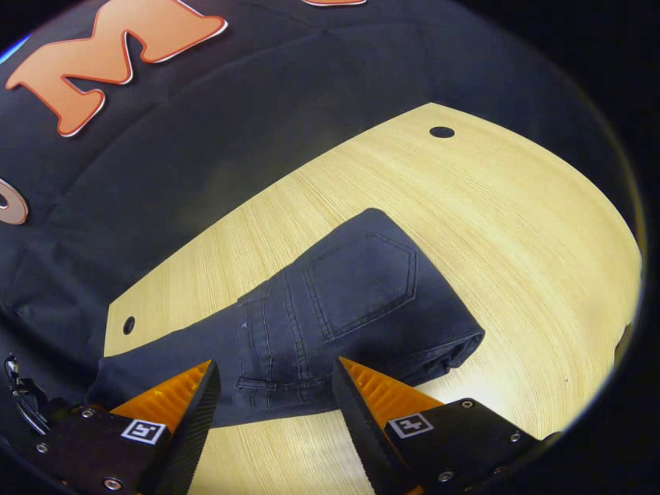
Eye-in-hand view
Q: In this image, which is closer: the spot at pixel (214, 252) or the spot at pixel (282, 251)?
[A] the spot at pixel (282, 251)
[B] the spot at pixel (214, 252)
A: [A]
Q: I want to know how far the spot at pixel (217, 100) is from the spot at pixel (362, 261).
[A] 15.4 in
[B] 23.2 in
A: [A]
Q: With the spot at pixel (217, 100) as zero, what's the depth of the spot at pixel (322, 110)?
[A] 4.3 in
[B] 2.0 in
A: [A]
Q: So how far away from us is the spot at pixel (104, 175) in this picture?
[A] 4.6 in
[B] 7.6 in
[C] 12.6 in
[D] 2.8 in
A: [C]
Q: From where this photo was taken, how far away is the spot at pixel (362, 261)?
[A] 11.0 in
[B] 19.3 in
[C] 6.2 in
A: [A]
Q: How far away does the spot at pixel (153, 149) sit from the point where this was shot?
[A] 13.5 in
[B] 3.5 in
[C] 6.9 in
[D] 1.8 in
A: [A]
